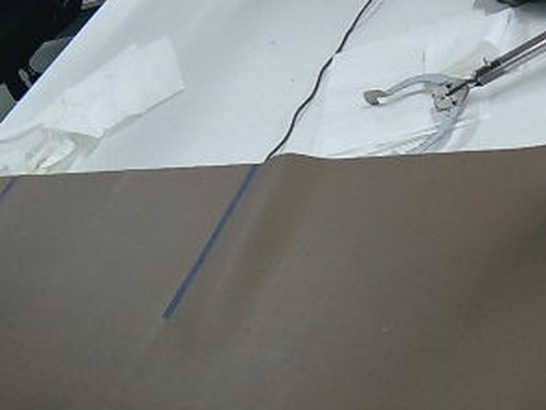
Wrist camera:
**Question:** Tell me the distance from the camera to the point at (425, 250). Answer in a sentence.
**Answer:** The range from the camera to the point at (425, 250) is 65.9 cm.

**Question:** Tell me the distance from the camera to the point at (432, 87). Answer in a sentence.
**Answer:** The range from the camera to the point at (432, 87) is 98.9 cm.

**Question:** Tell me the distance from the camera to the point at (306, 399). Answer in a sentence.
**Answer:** The range from the camera to the point at (306, 399) is 61.3 cm.

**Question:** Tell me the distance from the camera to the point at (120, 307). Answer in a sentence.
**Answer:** The range from the camera to the point at (120, 307) is 81.0 cm.

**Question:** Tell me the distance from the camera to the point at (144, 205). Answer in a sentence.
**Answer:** The range from the camera to the point at (144, 205) is 91.9 cm.

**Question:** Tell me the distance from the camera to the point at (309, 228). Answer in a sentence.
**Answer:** The range from the camera to the point at (309, 228) is 75.3 cm.

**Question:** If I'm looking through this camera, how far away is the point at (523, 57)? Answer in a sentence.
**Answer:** The photo places the point at (523, 57) at a depth of 91.3 cm.

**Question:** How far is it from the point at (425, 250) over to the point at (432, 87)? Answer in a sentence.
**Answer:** The actual distance between the point at (425, 250) and the point at (432, 87) is close to 37.8 cm.

